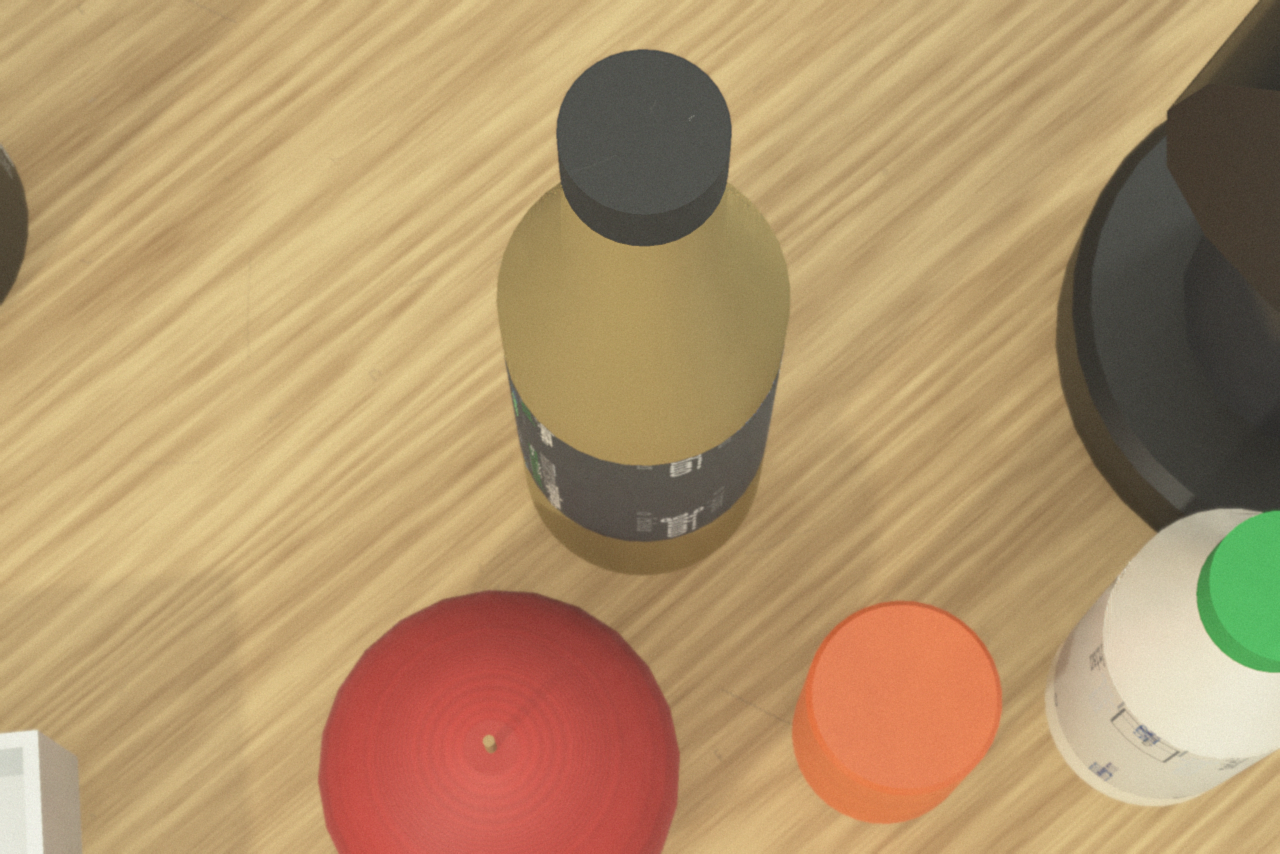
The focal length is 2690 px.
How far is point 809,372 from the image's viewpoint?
687mm

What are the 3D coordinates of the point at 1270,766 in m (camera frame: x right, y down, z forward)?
(0.155, 0.083, 0.661)

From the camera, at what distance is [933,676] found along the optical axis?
606mm

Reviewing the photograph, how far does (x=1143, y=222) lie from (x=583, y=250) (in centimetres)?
21.9

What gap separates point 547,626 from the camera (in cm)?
60.4

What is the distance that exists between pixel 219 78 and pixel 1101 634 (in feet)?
0.918

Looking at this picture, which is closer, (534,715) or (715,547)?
(534,715)

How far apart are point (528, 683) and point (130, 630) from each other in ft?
0.424

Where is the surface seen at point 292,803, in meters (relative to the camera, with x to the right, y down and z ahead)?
(-0.085, 0.092, 0.659)

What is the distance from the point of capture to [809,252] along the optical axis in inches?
27.36

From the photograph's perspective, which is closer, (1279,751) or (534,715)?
(534,715)

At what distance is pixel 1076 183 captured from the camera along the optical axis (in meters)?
0.700

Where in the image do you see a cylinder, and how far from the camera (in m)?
[895,711], 0.604 m

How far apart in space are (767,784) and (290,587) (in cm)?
12.8

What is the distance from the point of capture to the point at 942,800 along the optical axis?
0.647m

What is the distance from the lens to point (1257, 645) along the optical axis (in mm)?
520

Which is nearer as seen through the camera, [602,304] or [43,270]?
[602,304]

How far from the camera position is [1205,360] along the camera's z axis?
646mm
